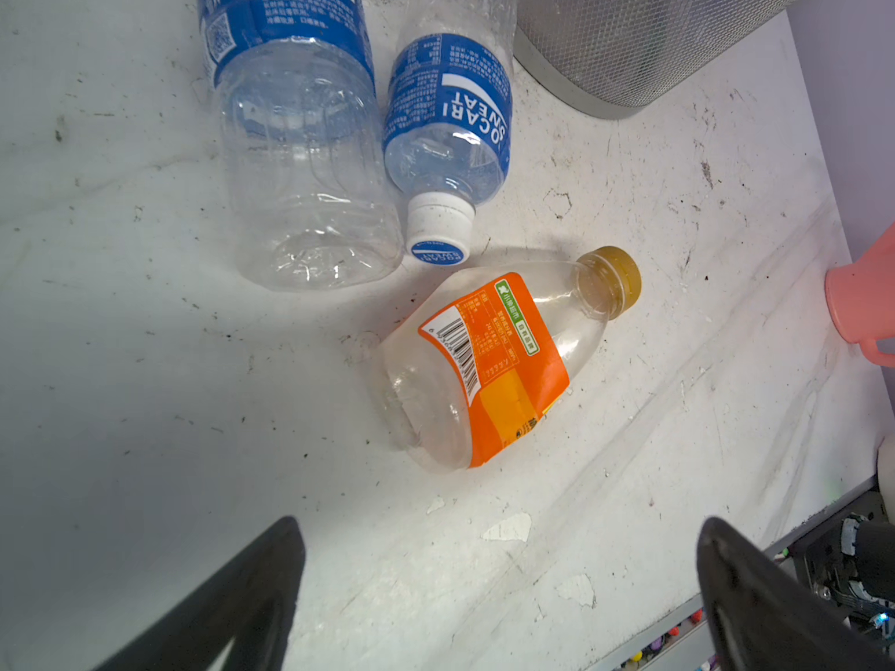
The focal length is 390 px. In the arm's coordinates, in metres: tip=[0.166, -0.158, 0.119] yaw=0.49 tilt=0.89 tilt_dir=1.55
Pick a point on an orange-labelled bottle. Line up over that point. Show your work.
Orange-labelled bottle: at (500, 363)
Going straight down, the gripper lands at: (382, 495)
Error right in the picture ~ 0.048 m
Error up in the picture ~ 0.057 m
Picture right, in the arm's axes = (cos(yaw), sin(yaw)) = (cos(0.49), sin(0.49)) = (0.882, 0.471)
Picture up, in the arm's axes = (-sin(yaw), cos(yaw)) = (-0.471, 0.882)
Move = error right * picture right + error up * picture up = 0.048 * (0.882, 0.471) + 0.057 * (-0.471, 0.882) = (0.015, 0.073) m
Goal = tip + move = (0.166, -0.158) + (0.015, 0.073) = (0.181, -0.085) m
Distance to move = sqrt(0.015**2 + 0.073**2) = 0.075 m
Lined up before moving (within 0.02 m)? 0.075 >= 0.02, so no
